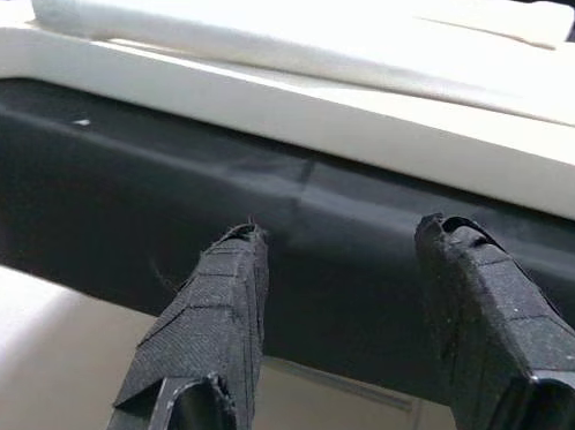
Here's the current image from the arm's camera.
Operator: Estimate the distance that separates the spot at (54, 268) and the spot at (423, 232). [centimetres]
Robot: 26.1 cm
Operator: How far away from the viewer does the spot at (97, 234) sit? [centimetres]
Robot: 27.3 cm
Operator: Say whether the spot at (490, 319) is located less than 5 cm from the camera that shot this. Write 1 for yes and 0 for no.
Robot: 0
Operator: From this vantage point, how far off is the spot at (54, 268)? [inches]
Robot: 11.6 in
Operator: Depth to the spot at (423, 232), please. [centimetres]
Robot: 10.3 cm
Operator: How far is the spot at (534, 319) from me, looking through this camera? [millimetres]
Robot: 66 mm
